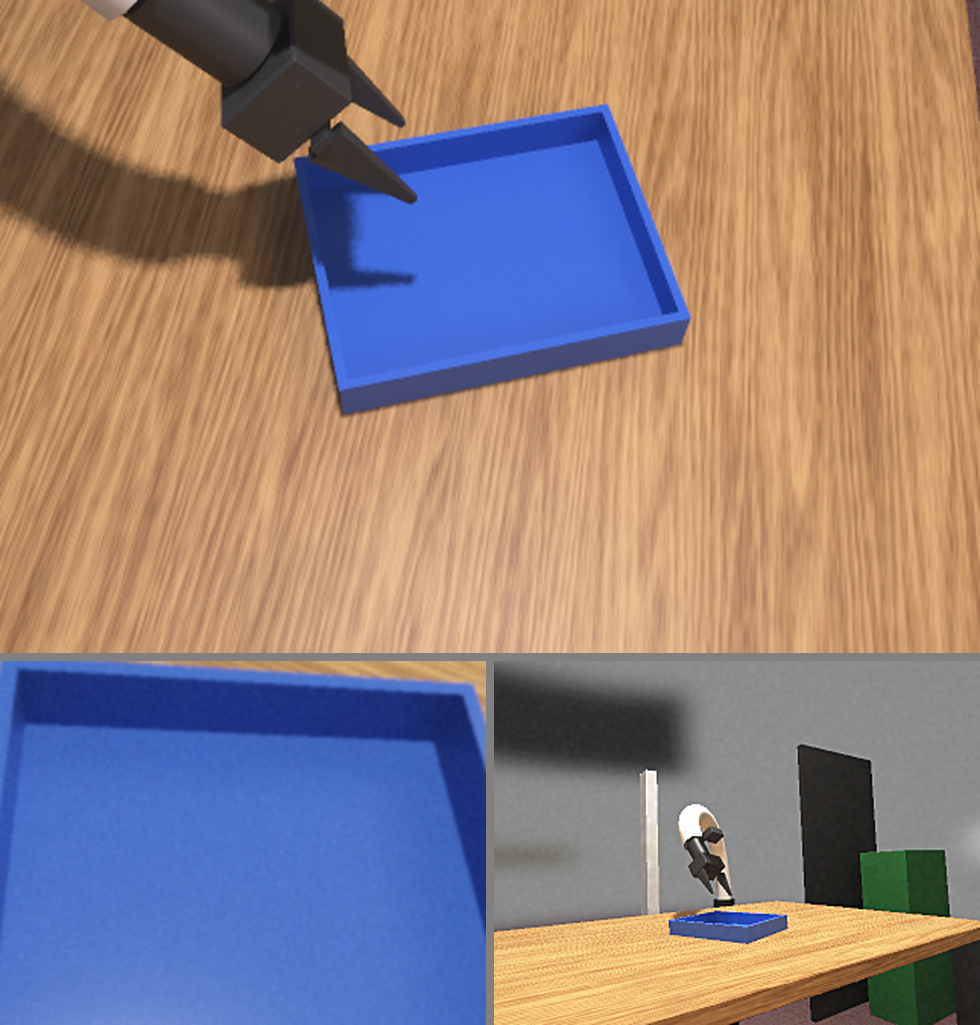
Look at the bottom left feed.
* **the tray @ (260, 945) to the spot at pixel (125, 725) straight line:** 9.9 centimeters
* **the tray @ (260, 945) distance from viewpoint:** 24.2 centimeters
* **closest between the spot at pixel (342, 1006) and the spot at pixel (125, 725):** the spot at pixel (342, 1006)
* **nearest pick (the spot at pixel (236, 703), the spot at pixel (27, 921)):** the spot at pixel (27, 921)
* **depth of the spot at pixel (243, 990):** 23.4 centimeters
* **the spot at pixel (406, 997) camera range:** 24.2 centimeters
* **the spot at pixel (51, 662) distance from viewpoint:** 24.9 centimeters
